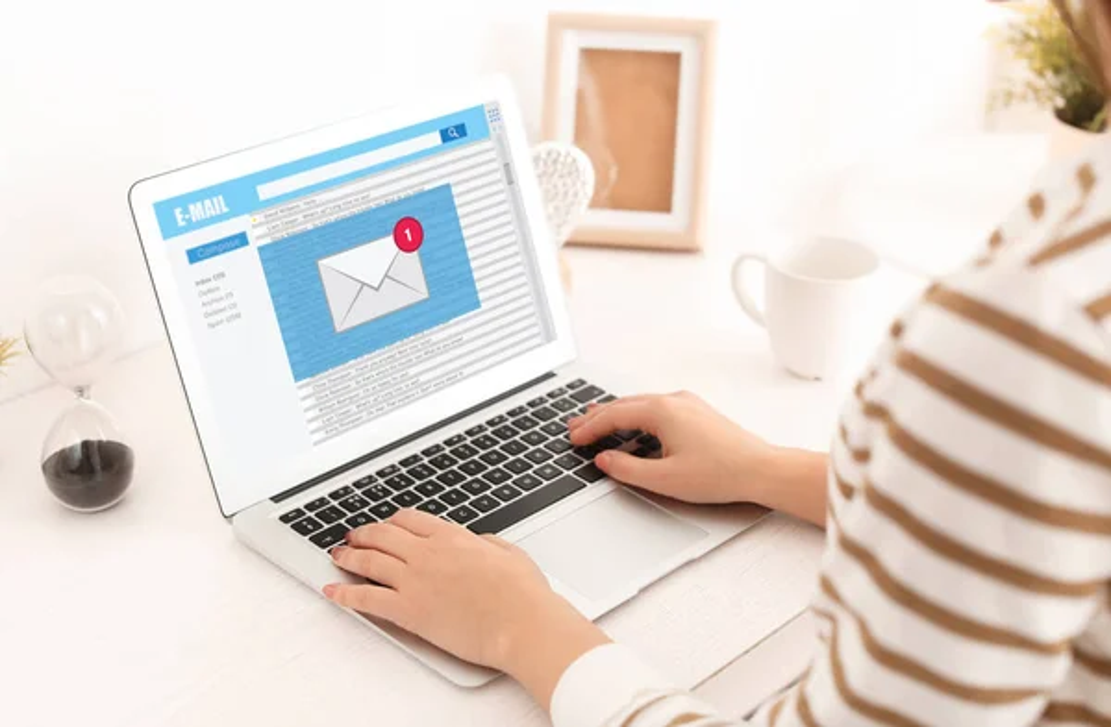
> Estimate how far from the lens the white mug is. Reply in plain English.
The camera sees the white mug at a depth of 4.7 ft.
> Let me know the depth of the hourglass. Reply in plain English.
Relative to the camera, the hourglass sits at a depth of 4.2 ft.
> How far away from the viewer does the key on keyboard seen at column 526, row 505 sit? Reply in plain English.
The camera depth at the key on keyboard seen at column 526, row 505 is 4.2 ft.
